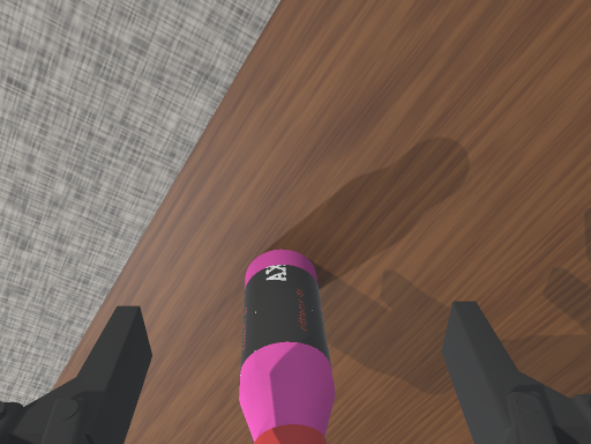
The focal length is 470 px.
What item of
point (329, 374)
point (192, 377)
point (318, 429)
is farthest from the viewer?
point (192, 377)

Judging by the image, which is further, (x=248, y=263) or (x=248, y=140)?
(x=248, y=263)

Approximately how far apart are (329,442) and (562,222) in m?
0.23

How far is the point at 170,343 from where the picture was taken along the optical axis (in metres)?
0.30

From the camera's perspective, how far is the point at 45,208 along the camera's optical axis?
24.8 centimetres

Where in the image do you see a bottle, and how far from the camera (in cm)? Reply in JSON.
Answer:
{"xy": [284, 352], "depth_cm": 20.2}

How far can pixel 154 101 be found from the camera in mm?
223

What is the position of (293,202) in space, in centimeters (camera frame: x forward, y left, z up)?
(25.5, 0.1, 1.0)

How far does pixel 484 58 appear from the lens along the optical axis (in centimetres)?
22.2

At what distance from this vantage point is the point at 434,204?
261 mm

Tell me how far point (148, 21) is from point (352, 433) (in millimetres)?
315

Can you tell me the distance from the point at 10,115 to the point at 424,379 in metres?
0.30

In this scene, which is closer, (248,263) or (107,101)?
(107,101)

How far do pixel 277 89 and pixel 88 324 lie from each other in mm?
188

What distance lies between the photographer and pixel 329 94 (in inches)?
8.89

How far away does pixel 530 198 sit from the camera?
0.26 meters

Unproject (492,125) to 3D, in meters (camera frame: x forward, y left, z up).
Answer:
(0.239, -0.101, 0.049)

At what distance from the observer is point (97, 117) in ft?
0.74
